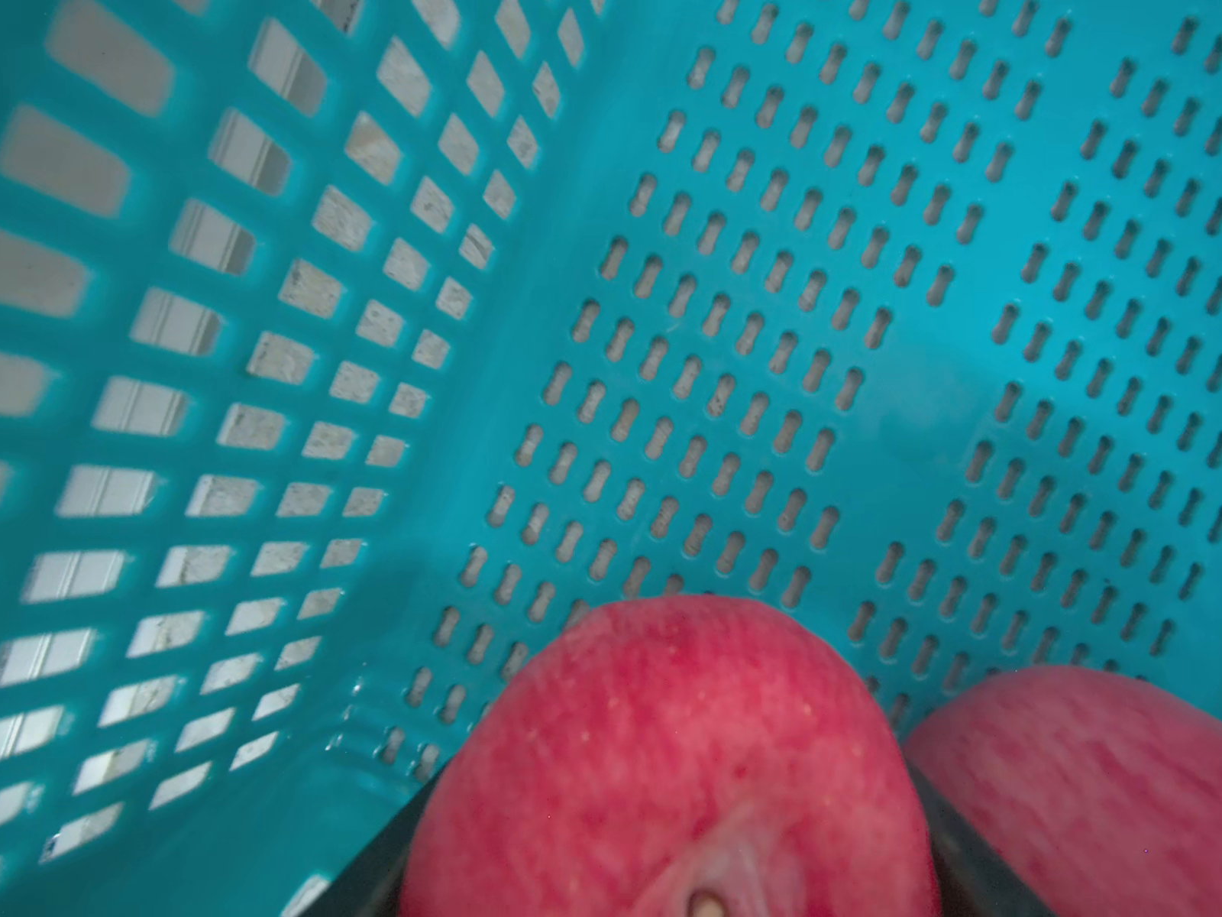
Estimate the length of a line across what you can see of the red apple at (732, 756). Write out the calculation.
Actual size ≈ 6.0 cm
Edges: (456, 756), (901, 756)
Size in the image = 901 − 456 = 445 px
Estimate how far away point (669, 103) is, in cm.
12.2
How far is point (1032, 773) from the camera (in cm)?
9.2
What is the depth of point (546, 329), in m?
0.125
